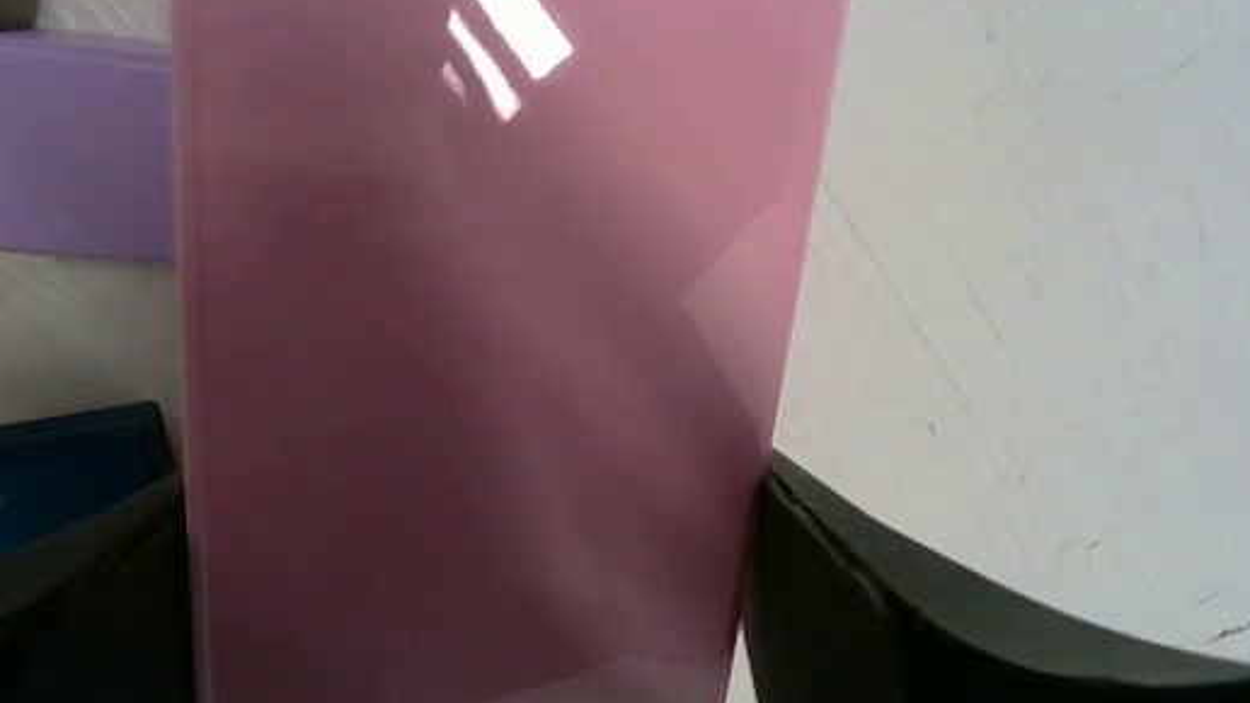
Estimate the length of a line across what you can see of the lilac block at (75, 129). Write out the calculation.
Actual span ≈ 3.0 cm
Edges: (75, 35), (75, 255)
Apparent span = 255 − 35 = 220 px
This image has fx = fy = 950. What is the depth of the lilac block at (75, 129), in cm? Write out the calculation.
Distance = focal length × actual span ÷ apparent span = 950 × 3.0 ÷ 220 = 13.0 cm
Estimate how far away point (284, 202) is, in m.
0.09
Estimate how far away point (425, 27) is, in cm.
9.1
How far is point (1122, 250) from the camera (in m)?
0.20
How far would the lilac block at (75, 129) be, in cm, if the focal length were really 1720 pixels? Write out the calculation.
Distance = focal length × actual span ÷ apparent span = 1720 × 3.0 ÷ 220 = 23.5 cm
